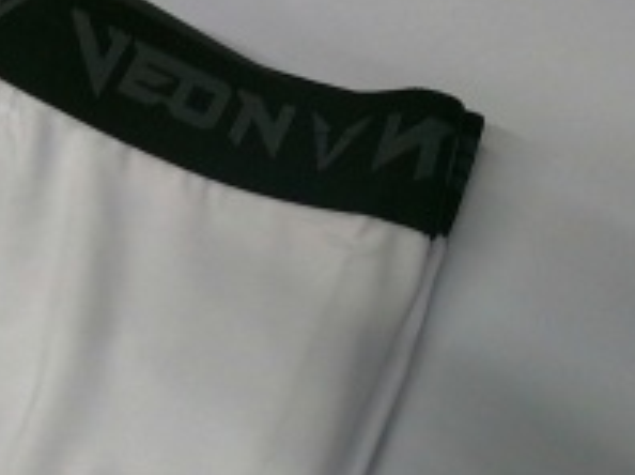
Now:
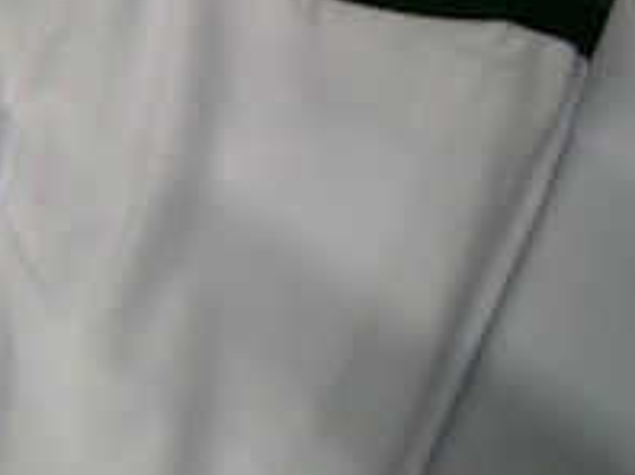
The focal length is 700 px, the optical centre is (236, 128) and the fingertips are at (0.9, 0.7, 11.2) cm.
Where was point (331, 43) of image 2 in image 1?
[218, 227]
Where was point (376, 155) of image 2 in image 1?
[257, 337]
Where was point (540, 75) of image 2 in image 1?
[397, 264]
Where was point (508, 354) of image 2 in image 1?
out of view
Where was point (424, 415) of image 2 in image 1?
out of view
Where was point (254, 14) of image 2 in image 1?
[149, 197]
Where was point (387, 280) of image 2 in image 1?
[264, 462]
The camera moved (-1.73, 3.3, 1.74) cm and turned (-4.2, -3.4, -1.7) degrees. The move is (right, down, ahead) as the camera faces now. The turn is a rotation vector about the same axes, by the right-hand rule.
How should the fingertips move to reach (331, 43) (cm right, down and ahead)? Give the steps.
In image 1: (218, 227)
Lens distortion: small
Corrected for the turn = (218, 227) rotated by (4.2, 3.4, 1.7) degrees = (257, 175)
Parallax in y = 175 - 43 = 132 px
Pixels from centre = 175 - 128 = 47 px
Depth = (focal length * move down - pixels from centre * move ahead) / parallax = (700 * 3.3 - 47 * 1.74) / 132 = (2310 - 81.78) / 132 = 2228.22 / 132 = 16.9 cm
Right of the camera = (x - centre x) * depth / focal length = (331 - 236) * 16.9 / 700 = 2.3 cm
Down from the camera = (y - centre y) * depth / focal length = (43 - 128) * 16.9 / 700 = -2.1 cm
Offset = (right, down, depth) - fingertips = (2.3, -2.1, 16.9) - (0.9, 0.7, 11.2) = (1.4, -2.8, 5.7) cm
Would closing now pinch that exact spot? no
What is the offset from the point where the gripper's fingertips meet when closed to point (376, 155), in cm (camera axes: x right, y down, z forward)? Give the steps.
In image 1: (257, 337)
Lens distortion: small
Corrected for the turn = (257, 337) rotated by (4.2, 3.4, 1.7) degrees = (293, 284)
Parallax in y = 284 - 155 = 129 px
Pixels from centre = 284 - 128 = 156 px
Depth = (focal length * move down - pixels from centre * move ahead) / parallax = (700 * 3.3 - 156 * 1.74) / 129 = (2310 - 271.44) / 129 = 2038.56 / 129 = 15.8 cm
Right of the camera = (x - centre x) * depth / focal length = (376 - 236) * 15.8 / 700 = 3.2 cm
Down from the camera = (y - centre y) * depth / focal length = (155 - 128) * 15.8 / 700 = 0.6 cm
Offset = (right, down, depth) - fingertips = (3.2, 0.6, 15.8) - (0.9, 0.7, 11.2) = (2.3, -0.1, 4.6) cm
Would closing now pinch that exact spot? no
